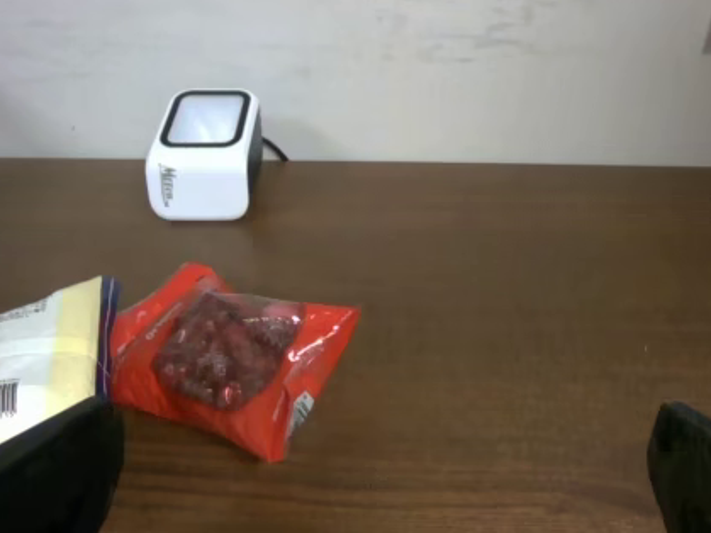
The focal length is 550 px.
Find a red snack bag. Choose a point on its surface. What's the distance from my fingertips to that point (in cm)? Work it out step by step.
Where the fingertips would meet: at (382, 427), depth ~ 9.5 cm
Red snack bag: at (224, 355), depth ~ 29.3 cm
Forward = object depth - fingertip depth = 29.3 - 9.5 = 19.8 cm
Right of the fingertips ~ -8.4 cm
Down from the fingertips ~ 3.4 cm
Straight-line distance = sqrt(forward**2 + right**2 + down**2) = sqrt(19.8**2 + (-8.4)**2 + 3.4**2) = 21.8 cm
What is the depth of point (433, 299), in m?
0.404
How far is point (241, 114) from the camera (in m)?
0.523
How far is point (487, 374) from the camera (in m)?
0.338
